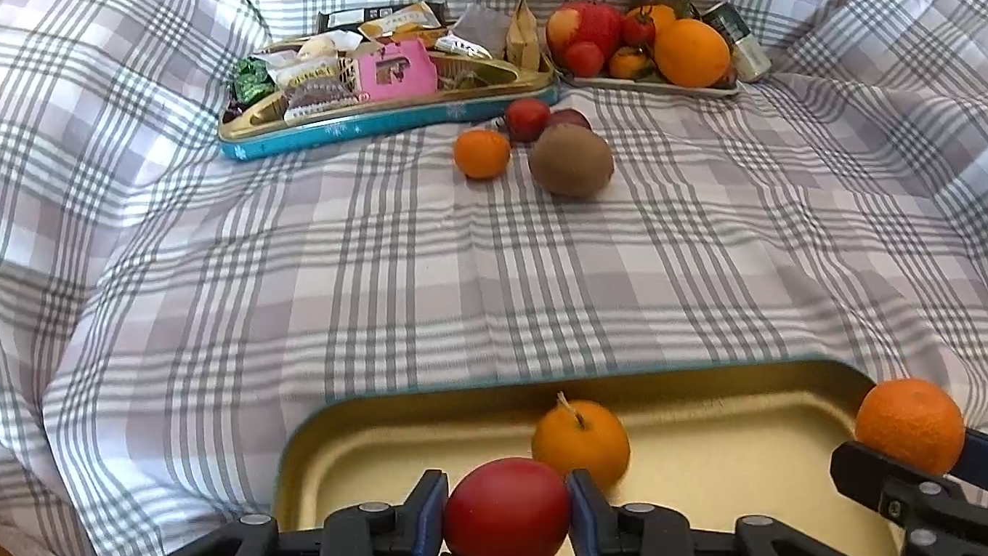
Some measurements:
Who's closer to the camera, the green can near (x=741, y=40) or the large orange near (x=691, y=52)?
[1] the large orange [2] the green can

1

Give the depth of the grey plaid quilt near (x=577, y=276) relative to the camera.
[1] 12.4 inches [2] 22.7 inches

1

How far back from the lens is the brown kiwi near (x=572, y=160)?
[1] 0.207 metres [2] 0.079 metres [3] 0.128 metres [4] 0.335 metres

4

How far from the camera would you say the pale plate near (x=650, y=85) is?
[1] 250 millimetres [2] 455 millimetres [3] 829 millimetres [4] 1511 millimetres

2

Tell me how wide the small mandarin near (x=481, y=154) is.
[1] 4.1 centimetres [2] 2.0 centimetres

1

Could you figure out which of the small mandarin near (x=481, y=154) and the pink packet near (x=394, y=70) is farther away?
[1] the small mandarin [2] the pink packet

2

